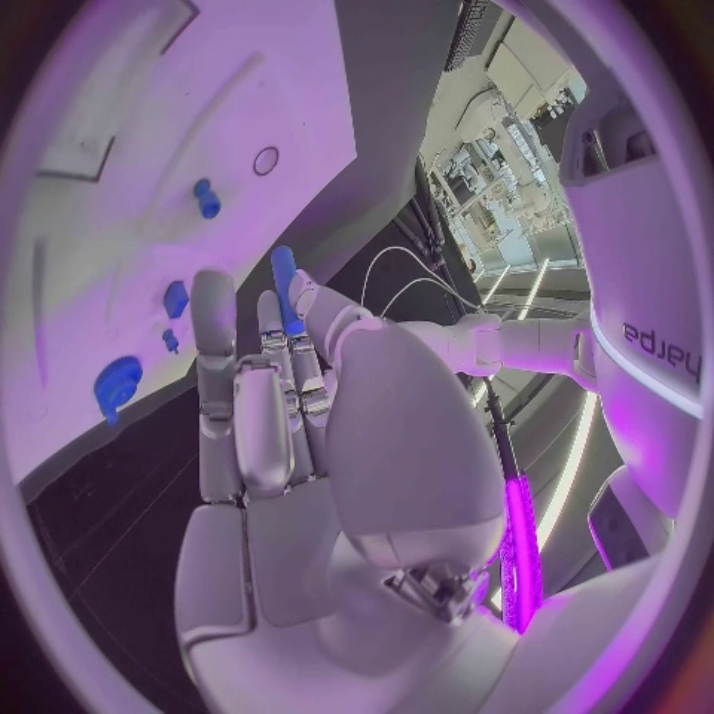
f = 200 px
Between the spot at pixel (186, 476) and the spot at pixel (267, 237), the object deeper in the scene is the spot at pixel (186, 476).
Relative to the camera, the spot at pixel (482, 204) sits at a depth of 2370 mm.
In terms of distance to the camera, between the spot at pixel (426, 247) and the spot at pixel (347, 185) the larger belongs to the spot at pixel (426, 247).
